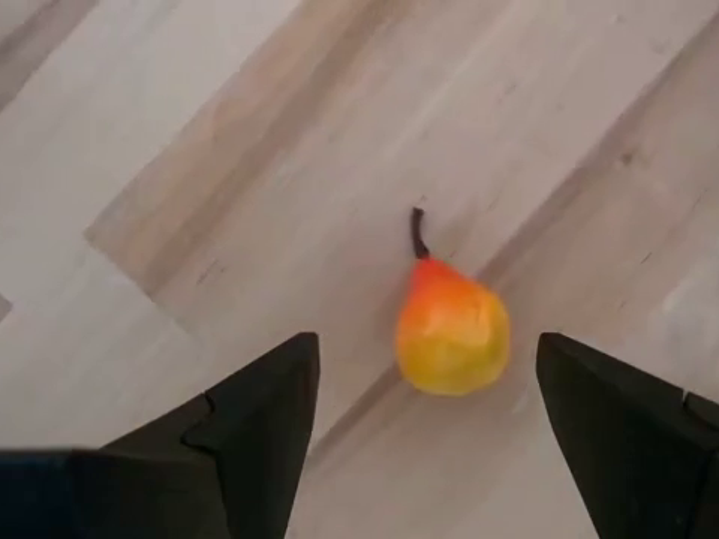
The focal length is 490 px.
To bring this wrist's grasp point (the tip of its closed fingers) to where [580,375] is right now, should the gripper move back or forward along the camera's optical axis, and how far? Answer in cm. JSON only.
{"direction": "back", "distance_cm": 2.5}

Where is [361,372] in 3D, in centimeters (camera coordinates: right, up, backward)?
(0.1, -3.0, -14.3)

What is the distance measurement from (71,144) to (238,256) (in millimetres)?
60

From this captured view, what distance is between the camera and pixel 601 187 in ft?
0.458

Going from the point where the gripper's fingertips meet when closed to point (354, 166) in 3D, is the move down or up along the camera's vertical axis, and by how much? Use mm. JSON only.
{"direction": "up", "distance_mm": 50}

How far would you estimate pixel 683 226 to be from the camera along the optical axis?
0.138 m

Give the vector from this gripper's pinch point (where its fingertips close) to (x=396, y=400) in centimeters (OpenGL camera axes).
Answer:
(-0.6, -1.9, -3.4)

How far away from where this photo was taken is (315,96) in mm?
144

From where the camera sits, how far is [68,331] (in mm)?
147

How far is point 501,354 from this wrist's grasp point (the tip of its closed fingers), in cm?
2.2

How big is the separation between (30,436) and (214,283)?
0.071 meters

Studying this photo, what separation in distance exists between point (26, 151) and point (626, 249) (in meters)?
0.180

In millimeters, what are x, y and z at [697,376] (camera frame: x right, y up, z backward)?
(101, -32, -138)

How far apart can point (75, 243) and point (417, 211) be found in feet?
0.332

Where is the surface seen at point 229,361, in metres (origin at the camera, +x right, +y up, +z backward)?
(-0.038, -0.027, -0.145)

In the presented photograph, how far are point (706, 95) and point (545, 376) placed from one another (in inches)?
4.17

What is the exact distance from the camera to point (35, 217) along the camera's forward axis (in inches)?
5.83

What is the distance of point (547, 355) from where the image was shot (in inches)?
3.90

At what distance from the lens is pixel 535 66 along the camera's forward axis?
141 mm

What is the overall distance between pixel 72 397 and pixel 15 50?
10.4 centimetres

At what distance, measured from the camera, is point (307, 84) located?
144mm

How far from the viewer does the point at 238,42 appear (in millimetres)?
145
